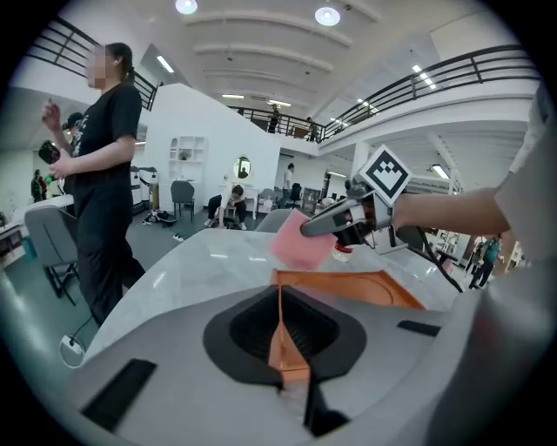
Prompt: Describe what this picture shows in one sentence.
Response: A fisheye view of a large white indoor space with a balcony shows a hand-held gripper device with a square black-and-white marker near a pink item over a grey table, while a person in black stands to the left and others are in the background.

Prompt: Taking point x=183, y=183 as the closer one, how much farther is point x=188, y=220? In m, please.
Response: 0.35 m

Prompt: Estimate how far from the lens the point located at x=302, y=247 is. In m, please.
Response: 0.24 m

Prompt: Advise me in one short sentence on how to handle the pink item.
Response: Grip it gently by an edge so that it doesn't get bent or squashed.

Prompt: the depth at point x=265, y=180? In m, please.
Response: 3.38 m

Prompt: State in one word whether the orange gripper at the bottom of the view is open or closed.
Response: Closed

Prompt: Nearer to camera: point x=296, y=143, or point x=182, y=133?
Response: point x=182, y=133

